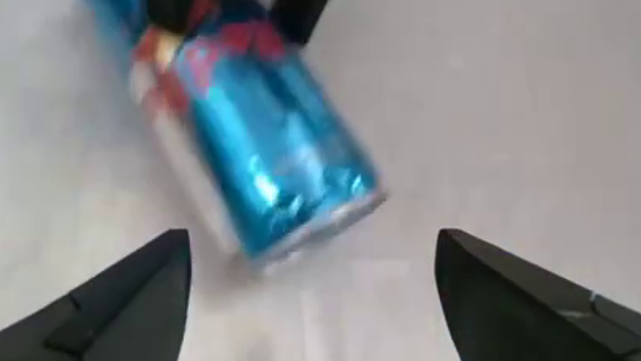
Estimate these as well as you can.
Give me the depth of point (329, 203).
Approx. 128 millimetres
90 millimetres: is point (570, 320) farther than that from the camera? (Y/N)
N
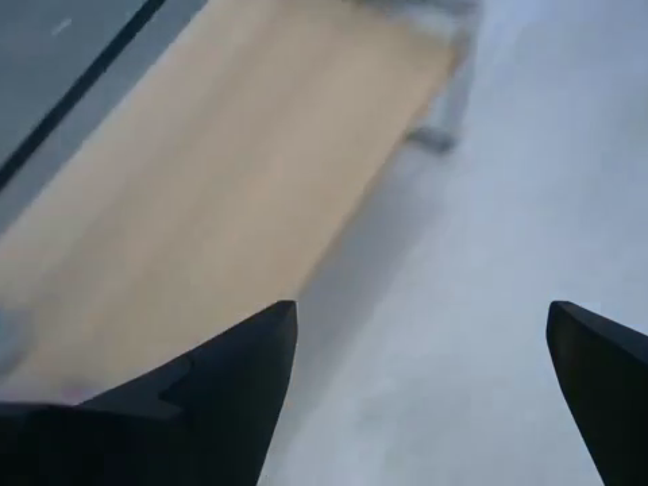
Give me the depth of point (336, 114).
Approx. 312 millimetres
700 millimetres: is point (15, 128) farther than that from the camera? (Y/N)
Y
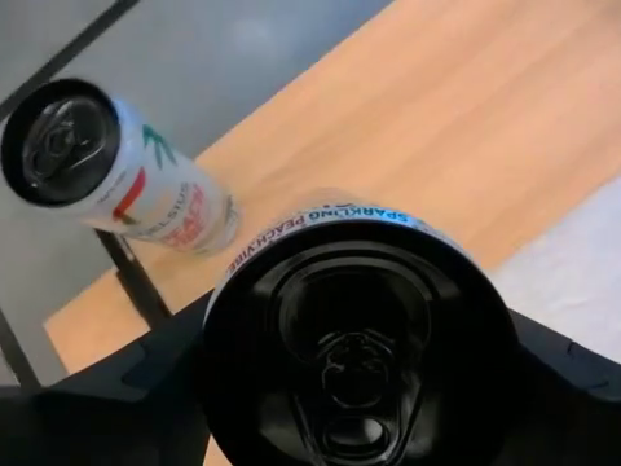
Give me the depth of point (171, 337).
Approx. 75 millimetres
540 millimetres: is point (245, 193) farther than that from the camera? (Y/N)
N
